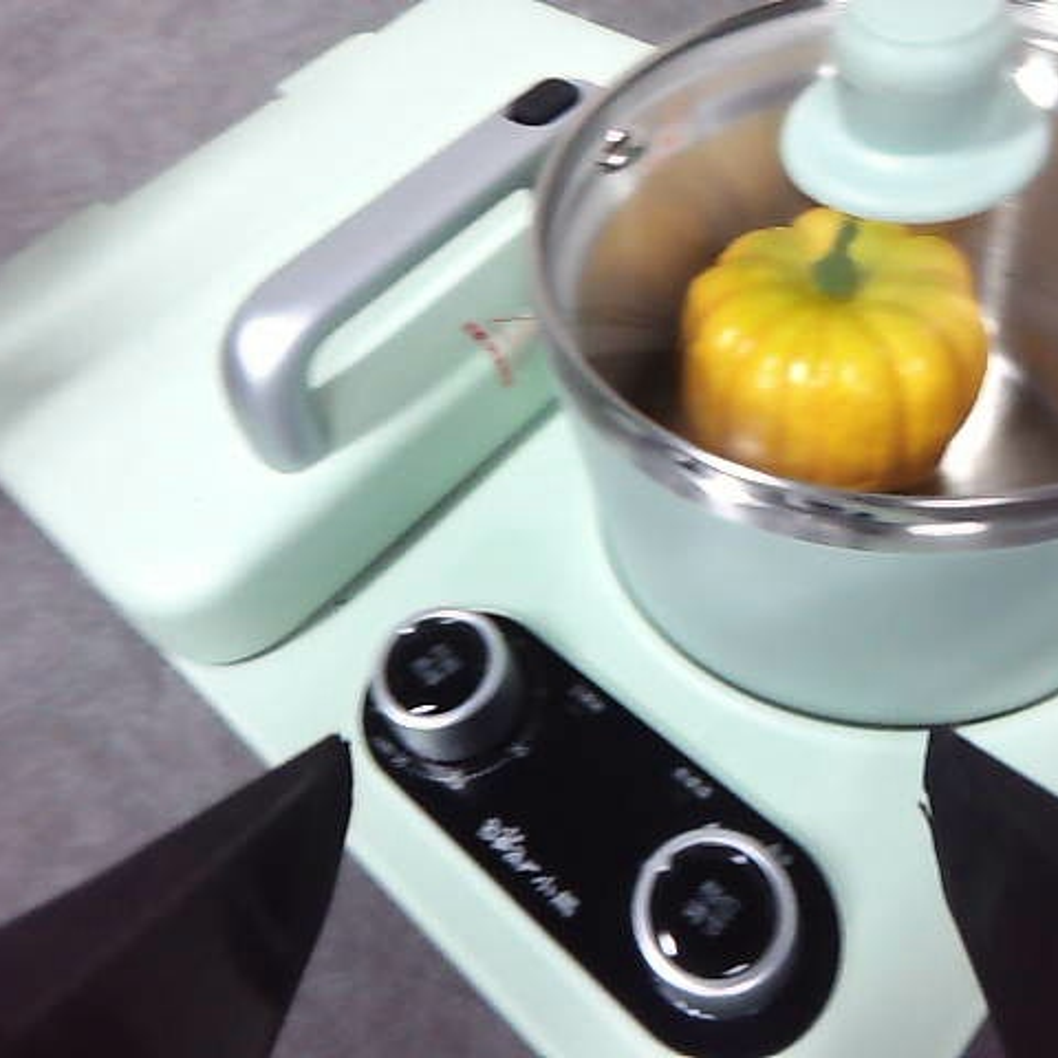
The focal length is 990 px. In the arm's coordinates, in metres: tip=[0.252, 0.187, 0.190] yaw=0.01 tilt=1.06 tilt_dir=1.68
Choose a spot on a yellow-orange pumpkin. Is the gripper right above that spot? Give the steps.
Yellow-orange pumpkin: pixel (836, 349)
Spot straight below the gripper: (716, 974)
Offset right in the image ~ 0.038 m
Offset up in the image ~ 0.132 m
Image right, in the arm's axes = (cos(yaw), sin(yaw)) = (cos(0.01), sin(0.01)) = (1.000, 0.010)
Image up, in the arm's axes = (-sin(yaw), cos(yaw)) = (-0.010, 1.000)
Move = offset right * image right + offset up * image up = 0.038 * (1.000, 0.010) + 0.132 * (-0.010, 1.000) = (0.037, 0.132) m
New position = tip + move = (0.252, 0.187) + (0.037, 0.132) = (0.289, 0.319) m
Distance to move = sqrt(0.037**2 + 0.132**2) = 0.137 m
Lined up (within 0.02 m)? 0.137 >= 0.02, so no
